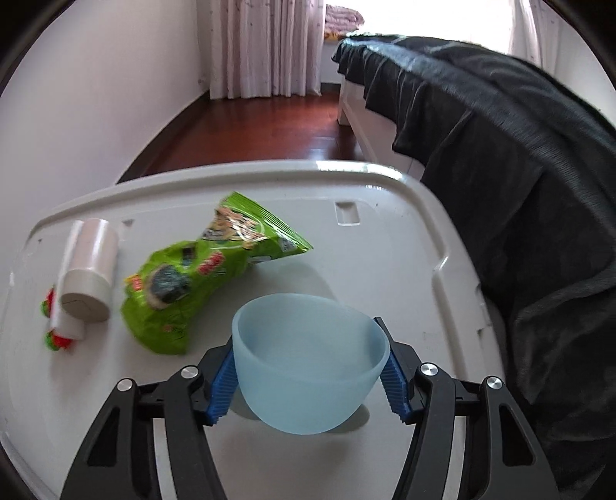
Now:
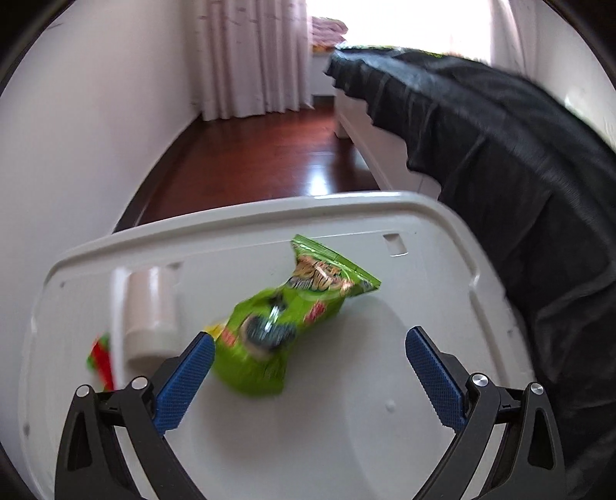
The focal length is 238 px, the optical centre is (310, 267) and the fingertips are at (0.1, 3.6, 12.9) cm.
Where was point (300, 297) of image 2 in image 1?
[210, 249]
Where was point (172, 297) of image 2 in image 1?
[114, 249]
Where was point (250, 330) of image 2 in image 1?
[155, 279]
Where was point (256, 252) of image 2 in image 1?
[200, 212]
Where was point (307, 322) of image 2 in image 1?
[202, 273]
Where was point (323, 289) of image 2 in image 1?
[229, 236]
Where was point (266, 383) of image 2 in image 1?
[166, 337]
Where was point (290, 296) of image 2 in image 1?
[201, 248]
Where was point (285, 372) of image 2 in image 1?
[187, 329]
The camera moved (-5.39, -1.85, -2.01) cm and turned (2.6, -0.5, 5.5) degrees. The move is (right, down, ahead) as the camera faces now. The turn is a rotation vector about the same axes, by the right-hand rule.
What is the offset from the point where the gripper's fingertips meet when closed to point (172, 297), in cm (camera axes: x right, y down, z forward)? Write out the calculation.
Match in image 1: (114, 249)
Lens distortion: too large to triangulate
Depth ≈ 17.0 cm
Right of the camera ≈ -11.3 cm
Down from the camera ≈ 2.5 cm
From the fingertips = (right, down, depth) - fingertips = (-11.3, 2.5, 17.0) - (0.1, 3.6, 12.9) = (-11.4, -1.1, 4.1) cm
Is that point where the fingertips would close? no
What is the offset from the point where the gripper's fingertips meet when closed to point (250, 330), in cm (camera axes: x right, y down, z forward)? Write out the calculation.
Match in image 1: (155, 279)
Lens distortion: too large to triangulate
Depth ≈ 14.2 cm
Right of the camera ≈ -3.8 cm
Down from the camera ≈ 4.0 cm
From the fingertips = (right, down, depth) - fingertips = (-3.8, 4.0, 14.2) - (0.1, 3.6, 12.9) = (-3.9, 0.4, 1.3) cm
Is that point where the fingertips would close? maybe
